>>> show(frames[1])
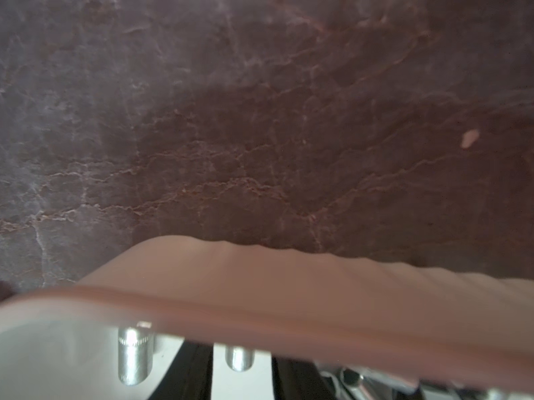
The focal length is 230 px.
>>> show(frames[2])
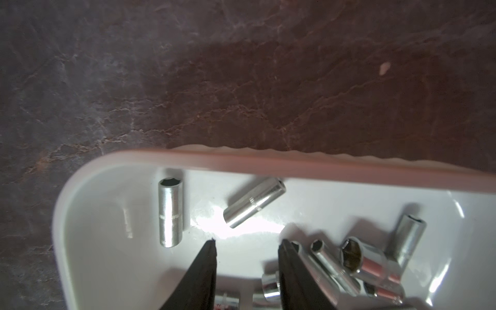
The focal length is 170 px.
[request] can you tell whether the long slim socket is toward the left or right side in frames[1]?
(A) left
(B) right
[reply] (A)
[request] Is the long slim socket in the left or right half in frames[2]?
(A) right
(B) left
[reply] (A)
